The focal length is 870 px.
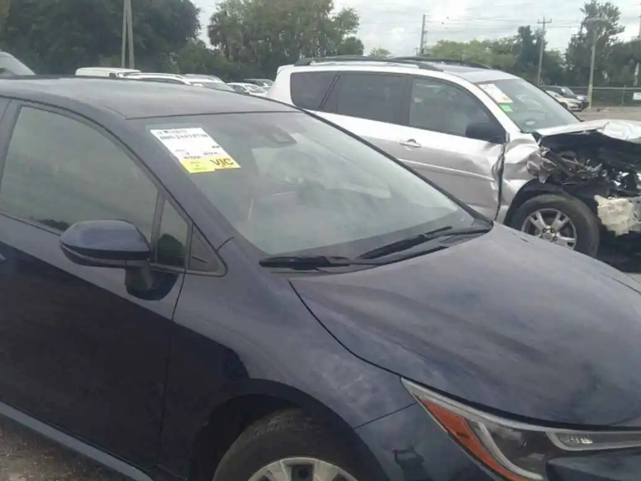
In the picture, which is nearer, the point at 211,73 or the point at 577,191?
the point at 577,191

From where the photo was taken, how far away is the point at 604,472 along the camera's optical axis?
7.99 feet

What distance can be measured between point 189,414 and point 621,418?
136cm

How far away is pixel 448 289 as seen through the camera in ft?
9.69

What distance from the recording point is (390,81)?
845 centimetres

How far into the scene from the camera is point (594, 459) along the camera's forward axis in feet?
8.06

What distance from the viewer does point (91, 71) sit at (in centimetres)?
1913

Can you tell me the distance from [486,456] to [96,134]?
75.9 inches

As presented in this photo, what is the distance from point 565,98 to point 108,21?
24.9 meters

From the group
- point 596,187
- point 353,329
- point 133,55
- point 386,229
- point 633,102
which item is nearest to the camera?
point 353,329

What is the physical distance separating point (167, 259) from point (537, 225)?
531cm

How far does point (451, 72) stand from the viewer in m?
8.36

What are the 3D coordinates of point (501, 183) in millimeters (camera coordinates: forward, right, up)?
(7702, 1573, 497)

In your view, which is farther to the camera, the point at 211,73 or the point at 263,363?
the point at 211,73

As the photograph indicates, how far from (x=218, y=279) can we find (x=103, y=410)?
0.72 metres

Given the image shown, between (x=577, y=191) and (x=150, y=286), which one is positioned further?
(x=577, y=191)

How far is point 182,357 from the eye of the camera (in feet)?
9.44

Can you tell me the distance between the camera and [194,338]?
9.35ft

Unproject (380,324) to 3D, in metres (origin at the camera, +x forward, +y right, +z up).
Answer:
(2.68, 0.18, -0.26)

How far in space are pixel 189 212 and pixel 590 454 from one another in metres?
1.52

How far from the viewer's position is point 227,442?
292 centimetres

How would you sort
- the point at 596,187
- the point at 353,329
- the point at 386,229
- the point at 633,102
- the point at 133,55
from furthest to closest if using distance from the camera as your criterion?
the point at 633,102 > the point at 133,55 > the point at 596,187 > the point at 386,229 > the point at 353,329

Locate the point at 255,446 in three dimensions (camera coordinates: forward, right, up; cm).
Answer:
(272, -21, -65)
